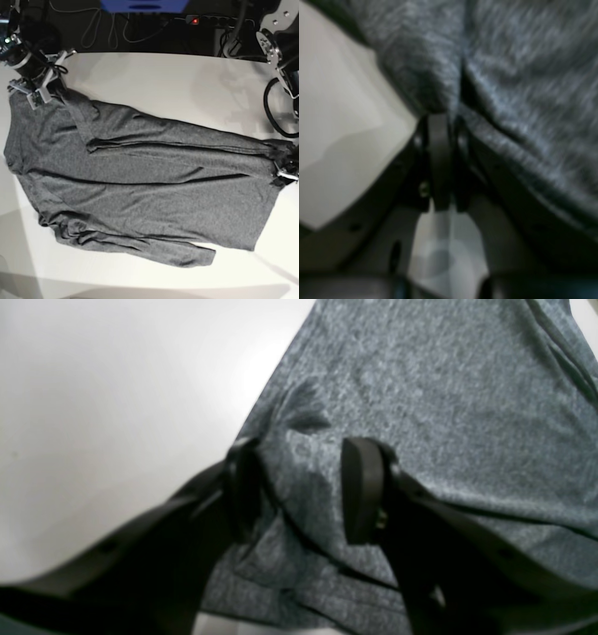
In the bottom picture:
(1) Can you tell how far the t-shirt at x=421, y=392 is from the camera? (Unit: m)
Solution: 0.18
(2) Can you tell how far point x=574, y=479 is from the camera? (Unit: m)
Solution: 0.24
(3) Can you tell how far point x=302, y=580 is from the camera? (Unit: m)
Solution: 0.13
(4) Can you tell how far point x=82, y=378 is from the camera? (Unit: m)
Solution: 0.12
